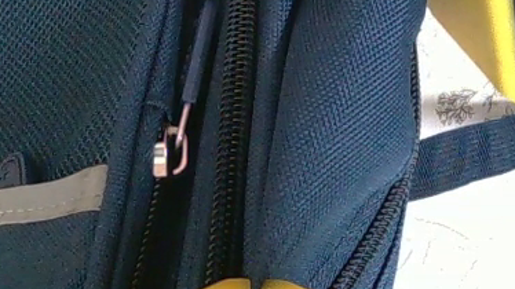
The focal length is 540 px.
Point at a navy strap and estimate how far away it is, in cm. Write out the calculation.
Location: (473, 153)
Opposite edges: (482, 123), (498, 174)
Size in pixels = sqrt((498 - 482)^2 + (174 - 123)^2) = 53 px
Actual size: about 2.7 cm
Depth = focal length * actual size / size in pixels = 540 * 2.7 / 53 = 27.5 cm
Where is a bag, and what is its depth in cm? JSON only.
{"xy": [227, 57], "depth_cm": 11.8}
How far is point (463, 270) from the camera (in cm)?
26.0
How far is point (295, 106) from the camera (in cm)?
10.2
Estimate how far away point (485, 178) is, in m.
0.262
